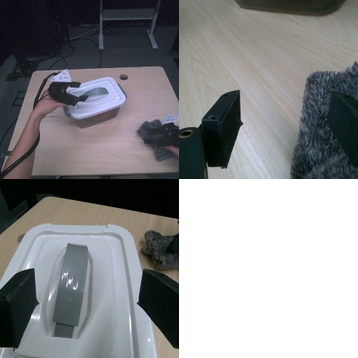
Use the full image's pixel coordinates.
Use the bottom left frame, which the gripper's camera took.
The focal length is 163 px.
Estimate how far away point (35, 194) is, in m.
1.656
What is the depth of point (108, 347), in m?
0.144
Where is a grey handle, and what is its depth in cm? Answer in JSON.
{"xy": [72, 283], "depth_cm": 15.3}
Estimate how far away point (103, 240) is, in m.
0.244
